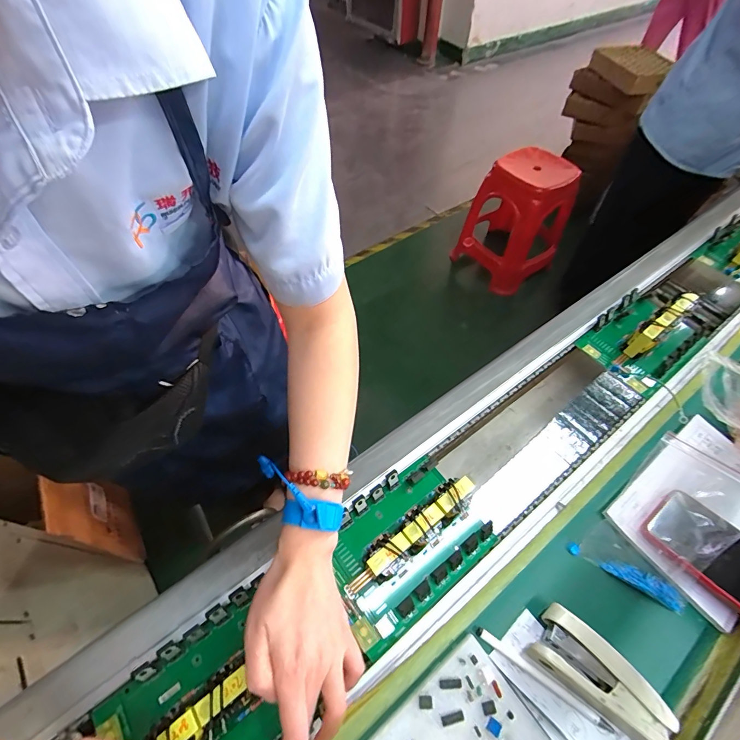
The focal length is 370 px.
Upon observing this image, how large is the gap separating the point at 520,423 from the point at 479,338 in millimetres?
1094

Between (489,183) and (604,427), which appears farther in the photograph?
(489,183)

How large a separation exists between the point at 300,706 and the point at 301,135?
0.38 meters

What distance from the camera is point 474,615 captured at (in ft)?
1.19

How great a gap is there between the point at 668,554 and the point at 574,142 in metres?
2.55

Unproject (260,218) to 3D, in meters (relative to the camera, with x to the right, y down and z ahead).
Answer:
(-0.075, -0.104, 0.256)

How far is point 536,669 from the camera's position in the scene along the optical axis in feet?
1.12

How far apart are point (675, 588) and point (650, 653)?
67 mm

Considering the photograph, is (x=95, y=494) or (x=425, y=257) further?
(x=425, y=257)

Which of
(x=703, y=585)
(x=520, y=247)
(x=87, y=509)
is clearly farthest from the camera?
(x=520, y=247)

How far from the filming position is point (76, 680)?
34.3 cm

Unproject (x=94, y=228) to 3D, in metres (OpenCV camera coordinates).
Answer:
(-0.145, -0.075, 0.197)

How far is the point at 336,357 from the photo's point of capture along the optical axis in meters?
0.33

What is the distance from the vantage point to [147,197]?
8.47 inches

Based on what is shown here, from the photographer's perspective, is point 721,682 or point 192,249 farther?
point 721,682

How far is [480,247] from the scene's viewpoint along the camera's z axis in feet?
5.70

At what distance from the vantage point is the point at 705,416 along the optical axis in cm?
46.3

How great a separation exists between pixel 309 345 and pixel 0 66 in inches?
9.09

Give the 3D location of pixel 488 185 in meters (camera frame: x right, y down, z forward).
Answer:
(0.507, -0.787, 1.590)

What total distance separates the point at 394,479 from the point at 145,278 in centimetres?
31.8

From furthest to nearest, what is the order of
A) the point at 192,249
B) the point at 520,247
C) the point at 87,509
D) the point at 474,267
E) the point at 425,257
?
the point at 425,257, the point at 474,267, the point at 520,247, the point at 87,509, the point at 192,249

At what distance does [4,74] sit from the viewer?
132 mm

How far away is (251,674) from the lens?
26.2 cm
